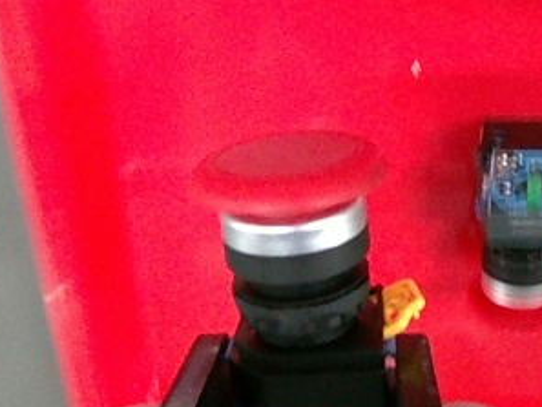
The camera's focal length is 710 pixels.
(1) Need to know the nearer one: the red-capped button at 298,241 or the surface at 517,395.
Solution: The red-capped button at 298,241
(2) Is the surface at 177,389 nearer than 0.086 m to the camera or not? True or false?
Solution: False
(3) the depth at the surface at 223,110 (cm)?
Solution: 27.0 cm
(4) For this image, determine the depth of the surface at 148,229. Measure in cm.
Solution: 30.1 cm
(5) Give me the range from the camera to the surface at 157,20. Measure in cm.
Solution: 25.4 cm
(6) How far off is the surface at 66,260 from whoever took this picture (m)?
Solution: 0.282 m
